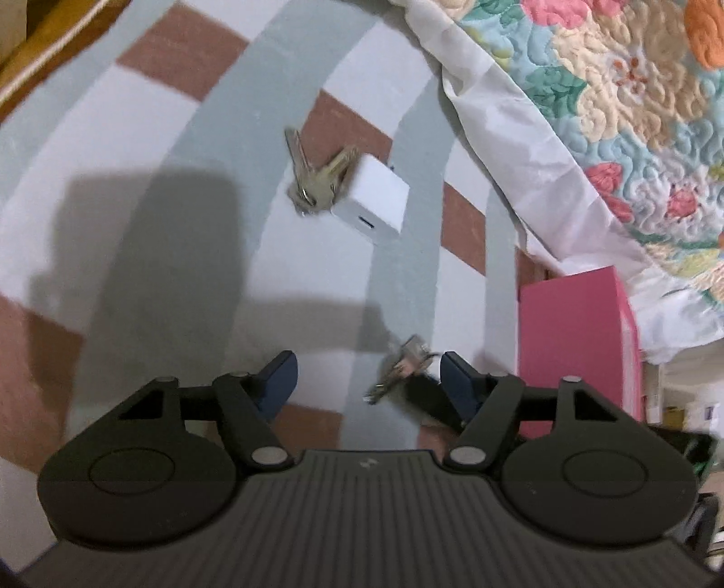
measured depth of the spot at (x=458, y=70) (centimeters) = 24
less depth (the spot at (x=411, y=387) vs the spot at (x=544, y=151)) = spot at (x=411, y=387)
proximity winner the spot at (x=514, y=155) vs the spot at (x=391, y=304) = spot at (x=391, y=304)
